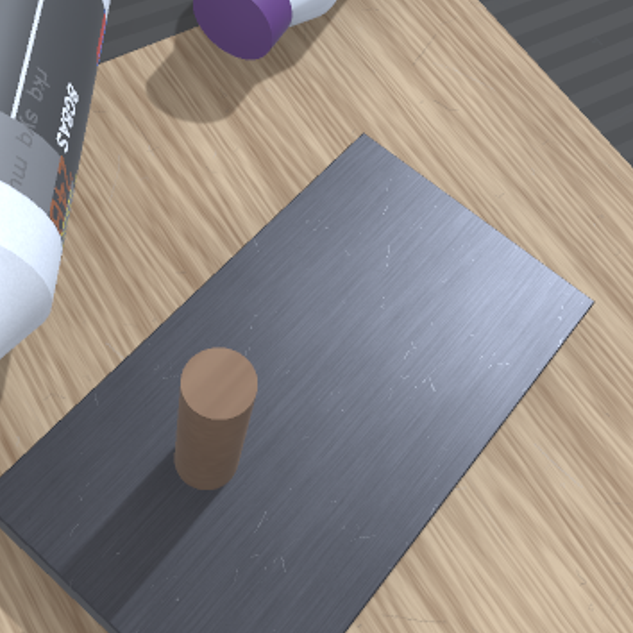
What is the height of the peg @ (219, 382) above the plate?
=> 5.0 centimetres
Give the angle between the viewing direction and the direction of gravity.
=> 28 deg
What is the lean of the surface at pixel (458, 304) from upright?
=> 90 deg
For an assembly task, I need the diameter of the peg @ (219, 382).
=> 1.6 centimetres
